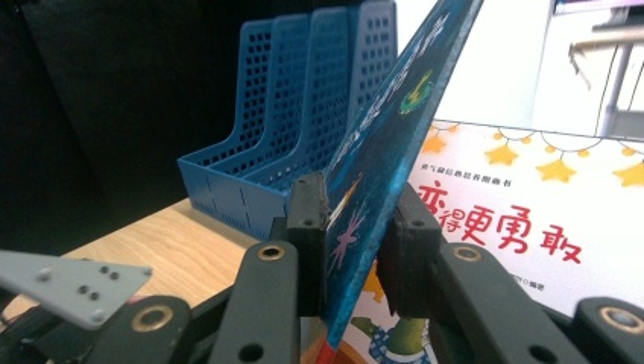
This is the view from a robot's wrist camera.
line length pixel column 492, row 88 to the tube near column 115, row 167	tube not found
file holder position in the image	column 289, row 137
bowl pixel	bowl not visible
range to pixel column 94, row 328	7.0 in
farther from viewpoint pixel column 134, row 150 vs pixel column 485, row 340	pixel column 134, row 150
